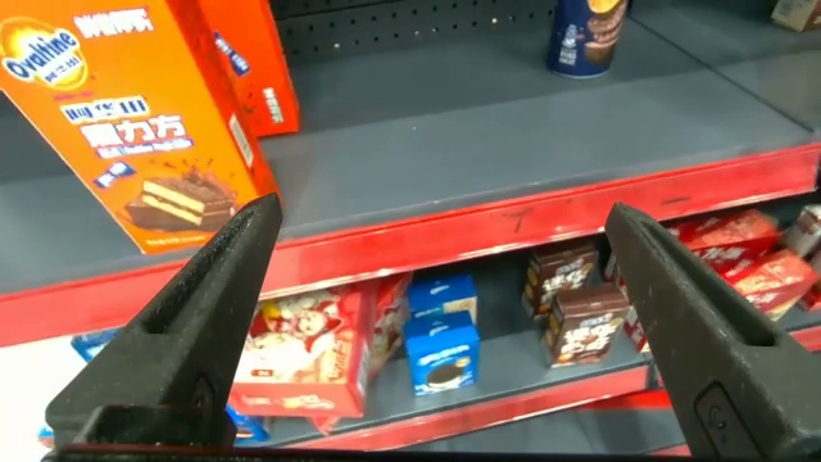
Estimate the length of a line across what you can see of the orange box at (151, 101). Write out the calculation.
Actual size ≈ 10.1 cm
Endpoints: (49, 144), (222, 72)
Size in pixels = sqrt((222 - 49)^2 + (144 - 72)^2) = 187 px
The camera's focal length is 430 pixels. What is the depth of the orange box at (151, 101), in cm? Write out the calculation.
Depth = focal length * actual size / size in pixels = 430 * 10.1 / 187 = 23.2 cm
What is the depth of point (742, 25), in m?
0.50
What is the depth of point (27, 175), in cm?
38.6
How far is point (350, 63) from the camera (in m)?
0.49
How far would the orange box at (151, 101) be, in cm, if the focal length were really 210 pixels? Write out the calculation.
Depth = focal length * actual size / size in pixels = 210 * 10.1 / 187 = 11.3 cm
